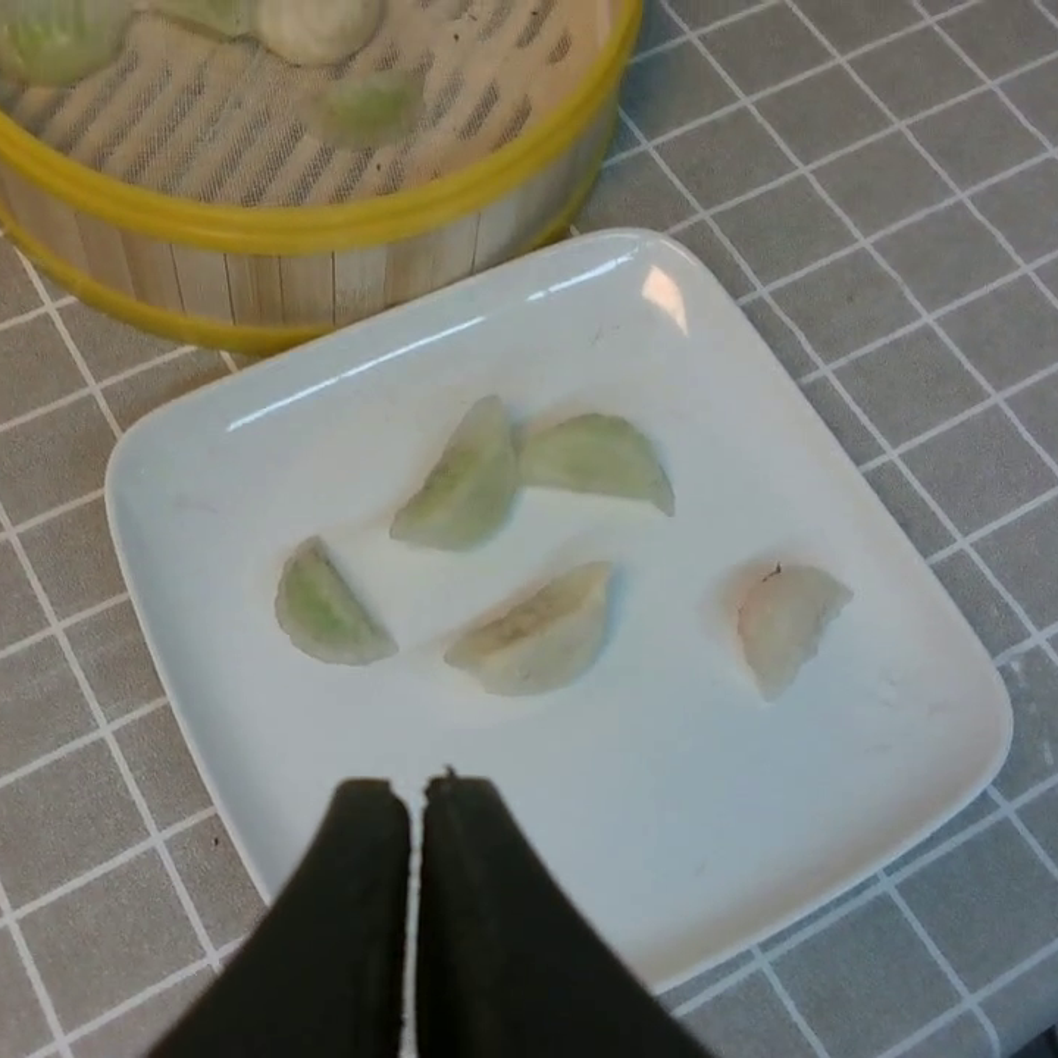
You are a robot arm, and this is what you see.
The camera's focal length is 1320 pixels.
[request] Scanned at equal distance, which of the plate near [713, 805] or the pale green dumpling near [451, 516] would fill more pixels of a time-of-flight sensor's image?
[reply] the plate
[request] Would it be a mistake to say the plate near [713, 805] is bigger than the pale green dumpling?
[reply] no
